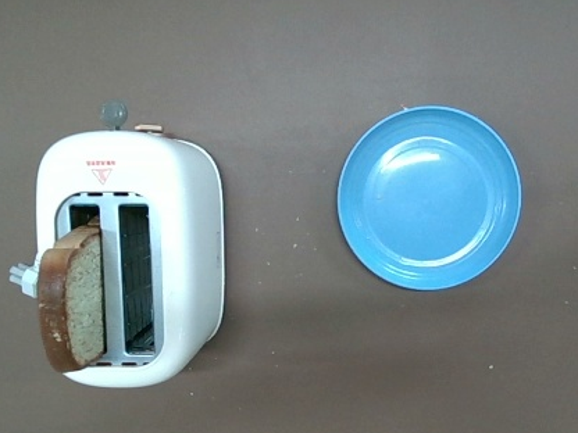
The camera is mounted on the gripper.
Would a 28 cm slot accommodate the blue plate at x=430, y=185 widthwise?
yes
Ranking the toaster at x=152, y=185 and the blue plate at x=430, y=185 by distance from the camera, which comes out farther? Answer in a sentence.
It's the blue plate.
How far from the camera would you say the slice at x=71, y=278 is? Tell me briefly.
Approximately 39.5 cm.
